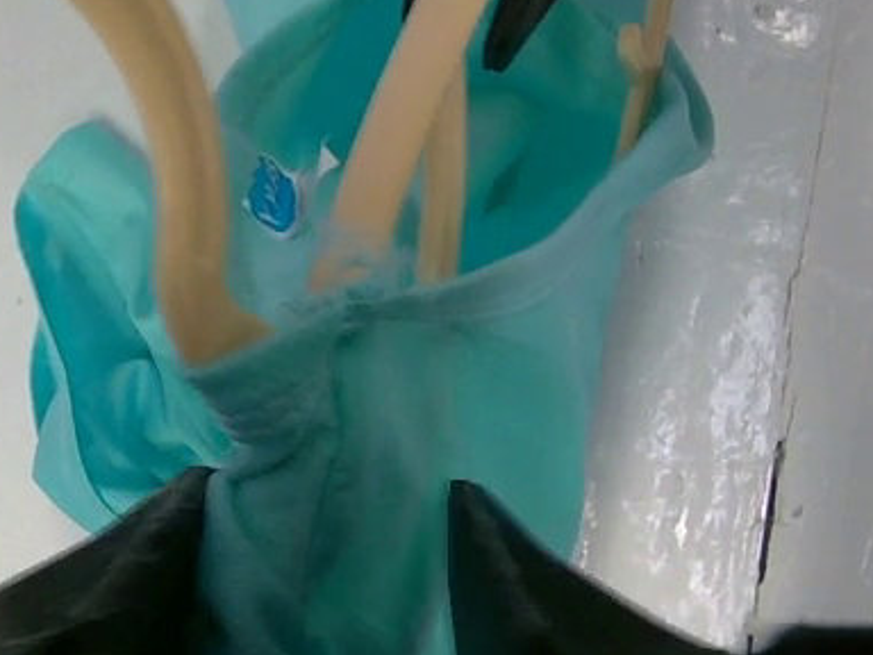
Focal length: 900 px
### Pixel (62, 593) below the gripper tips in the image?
yes

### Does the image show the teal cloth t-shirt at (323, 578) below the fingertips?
yes

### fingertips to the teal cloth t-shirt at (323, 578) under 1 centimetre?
no

